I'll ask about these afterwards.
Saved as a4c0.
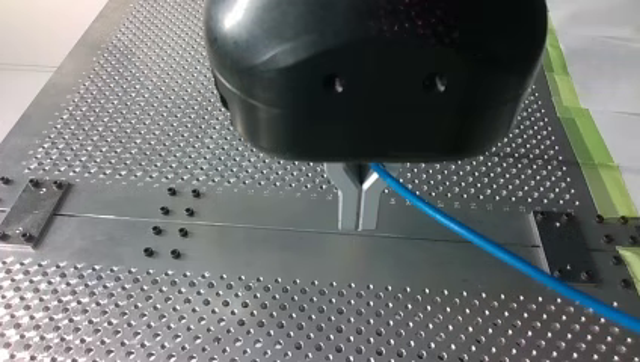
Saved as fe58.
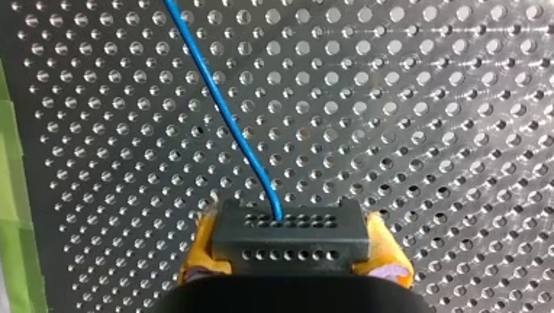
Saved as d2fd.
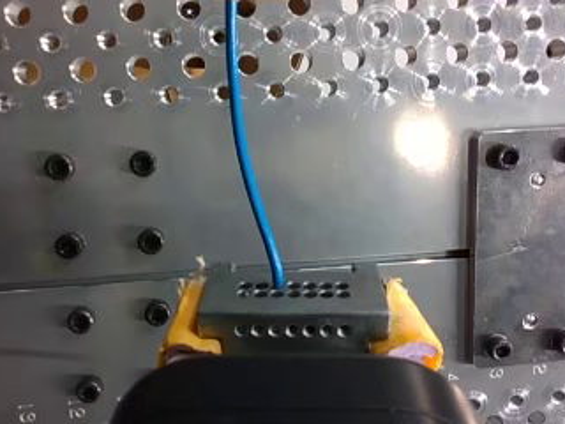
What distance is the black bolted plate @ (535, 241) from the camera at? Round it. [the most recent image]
Maybe 0.22 meters.

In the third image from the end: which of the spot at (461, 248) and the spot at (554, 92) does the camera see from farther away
It would be the spot at (554, 92).

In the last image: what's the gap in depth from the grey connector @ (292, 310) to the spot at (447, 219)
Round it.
The gap is 0.11 meters.

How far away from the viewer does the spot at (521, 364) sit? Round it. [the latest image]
The depth is 0.23 meters.

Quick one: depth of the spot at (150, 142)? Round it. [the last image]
Looks like 0.20 meters.

